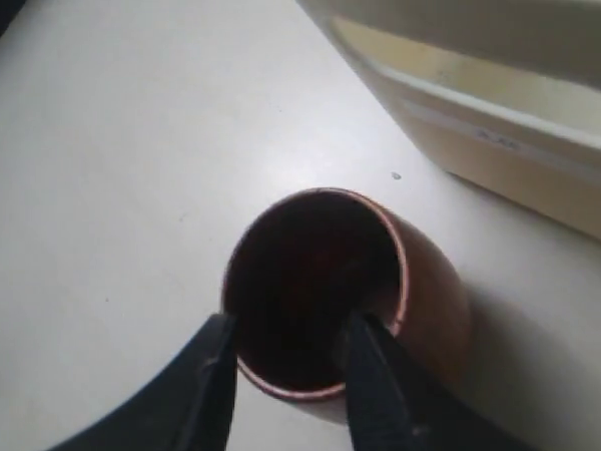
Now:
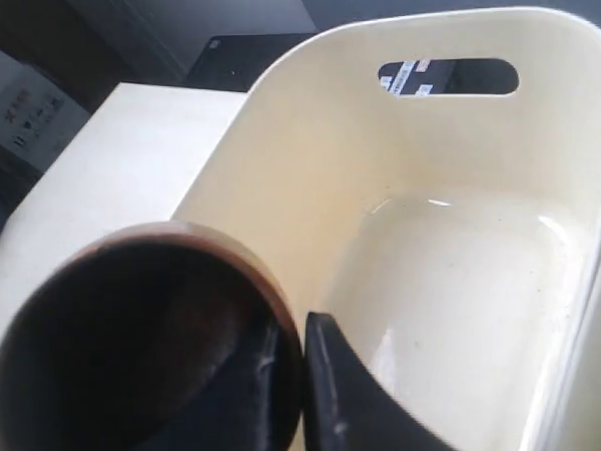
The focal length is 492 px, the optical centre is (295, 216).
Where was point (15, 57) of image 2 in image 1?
out of view
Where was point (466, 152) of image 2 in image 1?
out of view
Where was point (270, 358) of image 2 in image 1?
on the gripper
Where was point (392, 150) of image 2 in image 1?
out of view
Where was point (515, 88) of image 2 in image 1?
out of view
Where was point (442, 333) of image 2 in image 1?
out of view
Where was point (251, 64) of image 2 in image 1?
out of view
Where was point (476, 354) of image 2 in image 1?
out of view
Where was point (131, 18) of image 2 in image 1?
out of view
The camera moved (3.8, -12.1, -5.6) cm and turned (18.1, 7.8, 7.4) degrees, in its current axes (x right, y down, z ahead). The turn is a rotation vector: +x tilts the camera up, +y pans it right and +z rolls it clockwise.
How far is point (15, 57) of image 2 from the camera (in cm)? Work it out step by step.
In image 1: out of view, so can't triangulate
Depth by eye ≈ 131.5 cm
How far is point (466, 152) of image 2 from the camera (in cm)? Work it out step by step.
In image 1: out of view, so can't triangulate
Depth by eye ≈ 30.4 cm
